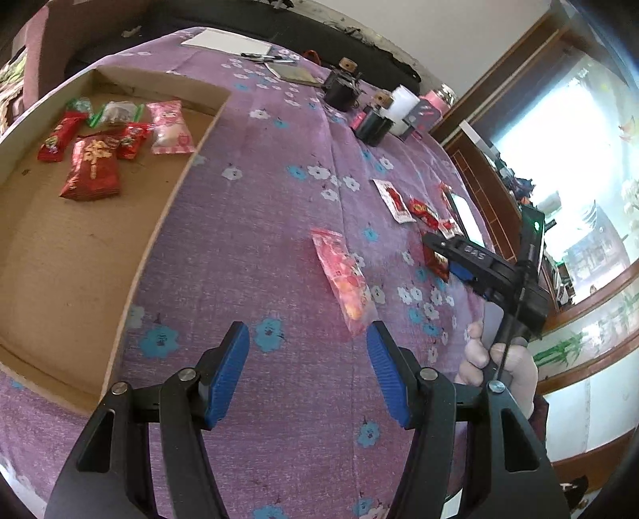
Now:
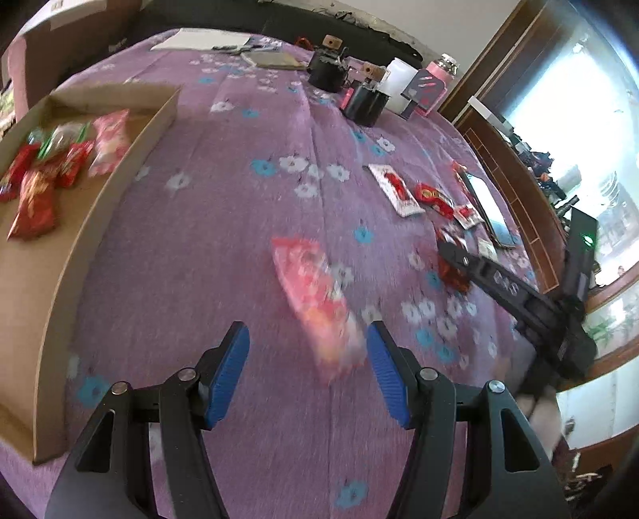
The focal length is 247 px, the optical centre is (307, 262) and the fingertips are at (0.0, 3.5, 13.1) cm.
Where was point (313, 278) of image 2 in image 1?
[342, 258]
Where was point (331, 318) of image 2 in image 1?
[356, 287]
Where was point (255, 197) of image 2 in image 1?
[293, 195]
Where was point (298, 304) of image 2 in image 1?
[333, 275]
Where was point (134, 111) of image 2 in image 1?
[183, 104]
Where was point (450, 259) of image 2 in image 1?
[432, 243]
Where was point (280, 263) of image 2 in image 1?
[317, 245]
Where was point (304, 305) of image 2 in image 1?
[336, 276]
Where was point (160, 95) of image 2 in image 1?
[216, 95]
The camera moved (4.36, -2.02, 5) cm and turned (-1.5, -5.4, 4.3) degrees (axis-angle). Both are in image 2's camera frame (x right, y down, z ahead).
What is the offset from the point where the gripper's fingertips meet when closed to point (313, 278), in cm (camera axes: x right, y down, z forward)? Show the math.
In image 1: (342, 258)
Lens distortion: small
With the camera's turn undone = (342, 258) rotated by (1.5, 5.4, -4.3) degrees = (366, 248)
Disparity in x = 366 - 313 = 53 px
Pixels from centre = 366 - 307 = 59 px
Depth = (focal length * move right - pixels from centre * move ahead) / disparity = (247 * 4.36 - 59 * 5) / 53 = (1076.92 - 295) / 53 = 781.92 / 53 = 14.8 cm
Right of the camera = (x - centre x) * depth / focal length = (313 - 307) * 14.8 / 247 = 0.4 cm
Down from the camera = (y - centre y) * depth / focal length = (278 - 262) * 14.8 / 247 = 1.0 cm
Offset = (right, down, depth) - fingertips = (0.4, 1.0, 14.8) - (0.0, 3.5, 13.1) = (0.4, -2.5, 1.7) cm
Between the fingers? no
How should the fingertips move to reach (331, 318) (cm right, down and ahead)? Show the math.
In image 1: (356, 287)
Lens distortion: small
With the camera's turn undone = (356, 287) rotated by (1.5, 5.4, -4.3) degrees = (382, 276)
Disparity in x = 382 - 331 = 51 px
Pixels from centre = 382 - 307 = 75 px
Depth = (focal length * move right - pixels from centre * move ahead) / disparity = (247 * 4.36 - 75 * 5) / 51 = (1076.92 - 375) / 51 = 701.92 / 51 = 13.8 cm
Right of the camera = (x - centre x) * depth / focal length = (331 - 307) * 13.8 / 247 = 1.3 cm
Down from the camera = (y - centre y) * depth / focal length = (318 - 262) * 13.8 / 247 = 3.1 cm
Offset = (right, down, depth) - fingertips = (1.3, 3.1, 13.8) - (0.0, 3.5, 13.1) = (1.3, -0.4, 0.7) cm
Between the fingers? maybe
